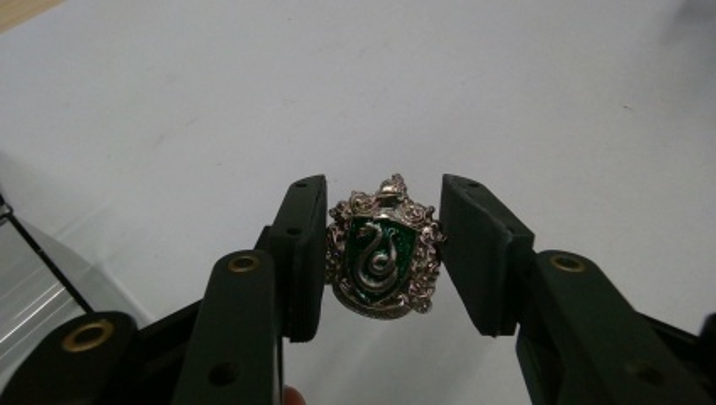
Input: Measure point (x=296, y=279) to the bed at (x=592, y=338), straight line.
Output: This image doesn't seem to have a bed in it.
